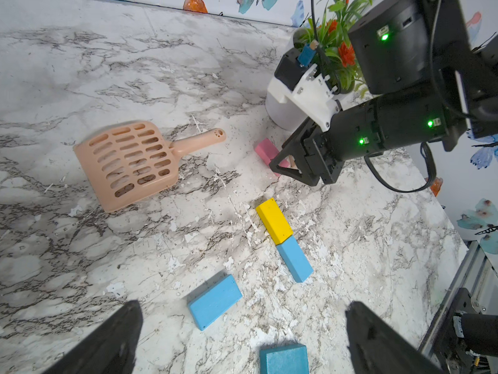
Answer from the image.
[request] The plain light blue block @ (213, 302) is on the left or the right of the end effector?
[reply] Left.
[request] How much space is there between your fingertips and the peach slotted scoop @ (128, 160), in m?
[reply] 0.216 m.
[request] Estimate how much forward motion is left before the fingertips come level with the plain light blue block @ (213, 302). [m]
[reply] 0.097 m.
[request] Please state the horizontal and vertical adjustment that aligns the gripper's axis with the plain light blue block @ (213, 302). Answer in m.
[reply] 0.033 m left / 0.127 m down.
